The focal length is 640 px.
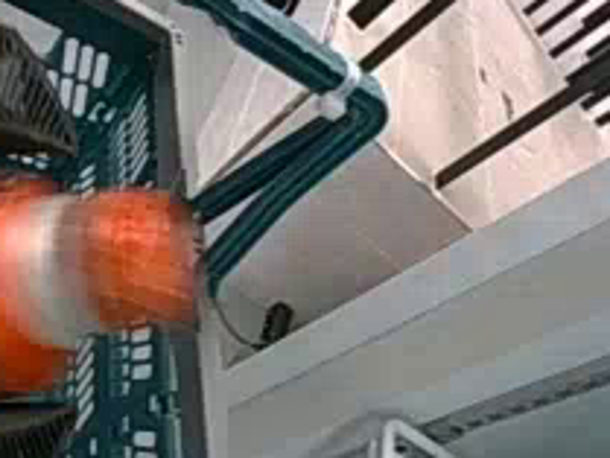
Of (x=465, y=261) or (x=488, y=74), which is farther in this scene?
(x=488, y=74)

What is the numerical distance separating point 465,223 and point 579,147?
54.82 inches

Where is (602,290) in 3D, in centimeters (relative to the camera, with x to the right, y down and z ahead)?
(13.9, 2.9, 29.8)

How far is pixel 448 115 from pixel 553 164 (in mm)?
647

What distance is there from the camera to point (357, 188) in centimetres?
127.1

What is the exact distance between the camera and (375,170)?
4.042 ft

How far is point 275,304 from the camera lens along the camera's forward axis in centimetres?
155.7

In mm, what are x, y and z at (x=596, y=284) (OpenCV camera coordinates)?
(135, 26, 295)

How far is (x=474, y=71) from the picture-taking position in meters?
1.933

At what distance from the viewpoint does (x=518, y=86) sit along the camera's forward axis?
226.7 centimetres

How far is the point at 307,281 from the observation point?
148.6cm

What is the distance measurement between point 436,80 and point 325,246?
1.795 ft

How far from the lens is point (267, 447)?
0.442 m

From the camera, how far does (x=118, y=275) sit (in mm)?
145

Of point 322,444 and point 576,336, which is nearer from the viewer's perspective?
point 576,336

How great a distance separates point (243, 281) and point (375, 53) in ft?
2.004

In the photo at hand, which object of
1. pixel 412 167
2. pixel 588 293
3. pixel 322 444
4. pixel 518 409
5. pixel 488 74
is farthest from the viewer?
pixel 488 74

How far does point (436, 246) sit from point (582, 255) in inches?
41.87

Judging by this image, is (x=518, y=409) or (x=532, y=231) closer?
(x=532, y=231)

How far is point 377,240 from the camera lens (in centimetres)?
135.9

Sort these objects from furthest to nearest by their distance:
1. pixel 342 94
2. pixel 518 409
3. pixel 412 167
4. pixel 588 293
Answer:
pixel 412 167 → pixel 518 409 → pixel 588 293 → pixel 342 94

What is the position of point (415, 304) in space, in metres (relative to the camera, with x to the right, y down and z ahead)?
(0.059, 0.041, 0.337)

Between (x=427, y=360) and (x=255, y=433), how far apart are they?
0.147 m
